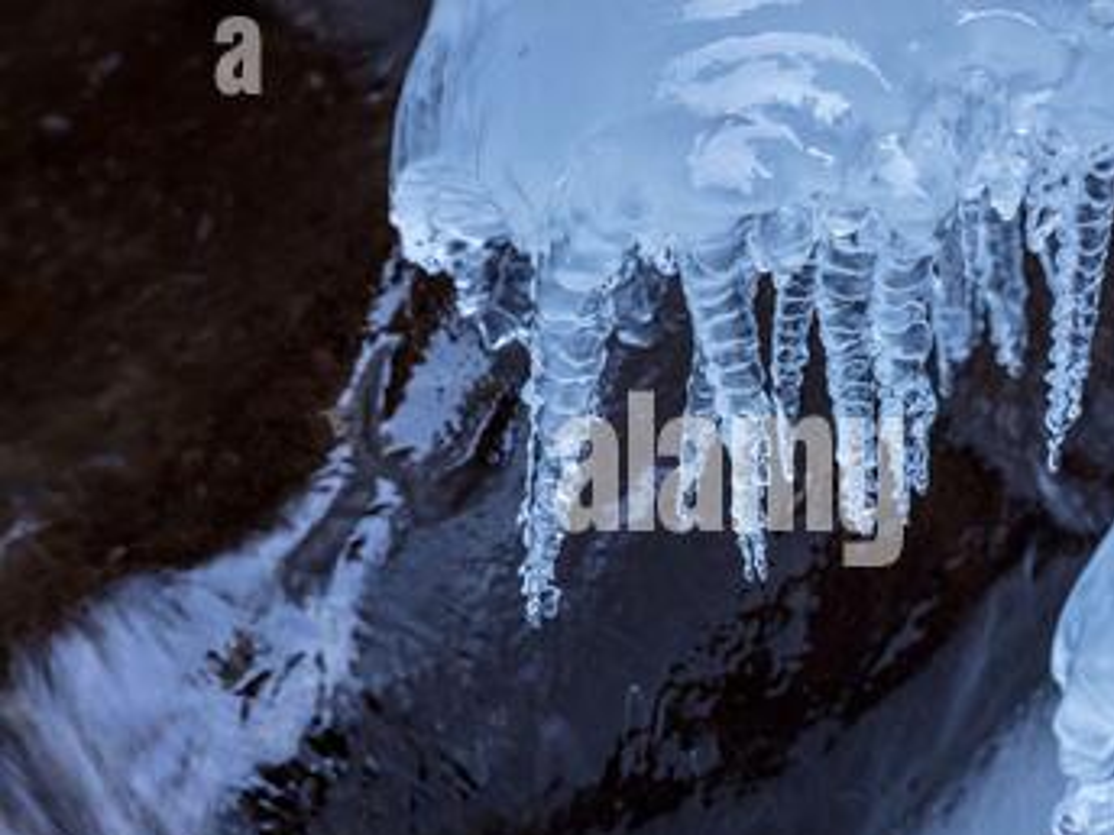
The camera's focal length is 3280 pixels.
### Find the distance between the spot at pixel 182,522 and the camera.
[a] 592 cm
[b] 140 cm
[c] 1219 cm
[d] 288 cm
[b] 140 cm

### Find the distance between the icicle seen at 561,409 and the camera.
[a] 119 cm
[b] 228 cm
[a] 119 cm

### Find the distance between the cluster of icicle seen at 853,315 and the camera.
[a] 251 cm
[b] 119 cm
[c] 530 cm
[b] 119 cm

### Find the distance between the spot at pixel 63,445 and the camera.
[a] 71 cm
[b] 138 cm
[b] 138 cm

### Find the distance between the spot at pixel 280,561 and the camera.
[a] 142 cm
[b] 74 cm
[a] 142 cm

### Find the distance between the spot at pixel 137,279 and the camera.
[a] 244 cm
[b] 763 cm
[c] 431 cm
[d] 138 cm
[d] 138 cm

### If you measured straight from the icicle seen at 561,409 to the cluster of icicle seen at 853,315 with a ruler, what would you get?
[a] 19 cm
[b] 11 cm
[b] 11 cm

